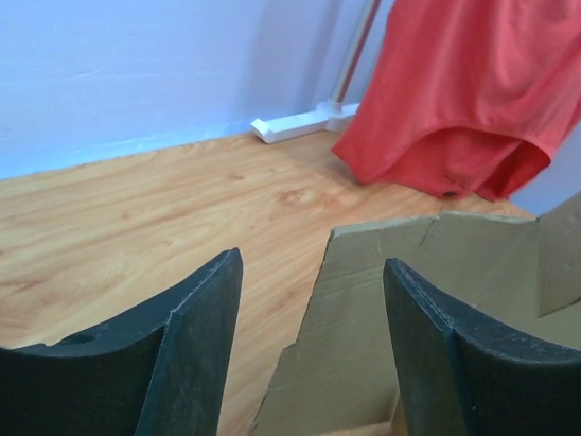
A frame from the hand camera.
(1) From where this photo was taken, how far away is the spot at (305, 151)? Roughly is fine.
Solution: 62 cm
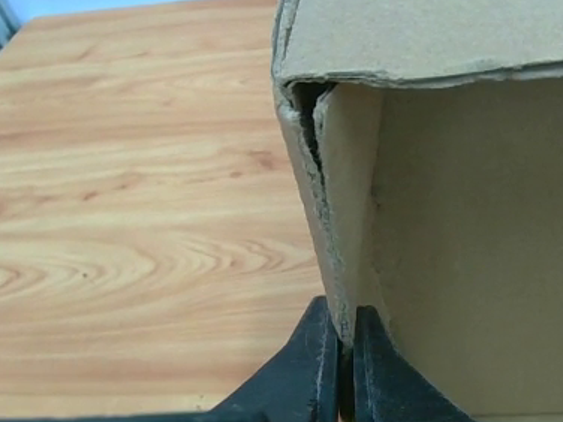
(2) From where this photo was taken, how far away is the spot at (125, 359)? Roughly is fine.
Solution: 29 cm
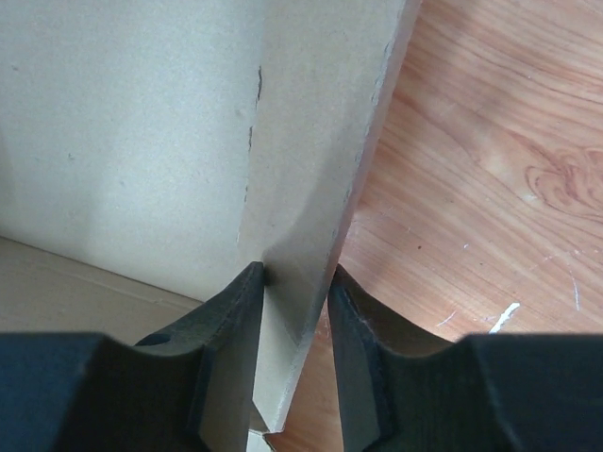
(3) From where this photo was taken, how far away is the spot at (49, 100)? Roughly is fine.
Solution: 18 cm
